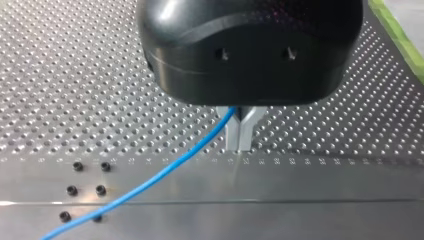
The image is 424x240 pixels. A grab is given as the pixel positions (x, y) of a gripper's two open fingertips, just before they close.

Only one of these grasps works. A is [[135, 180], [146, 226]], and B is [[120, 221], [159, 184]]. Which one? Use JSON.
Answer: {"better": "A", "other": "finger_hits_object"}

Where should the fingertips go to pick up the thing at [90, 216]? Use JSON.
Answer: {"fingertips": [[152, 165], [153, 221]]}

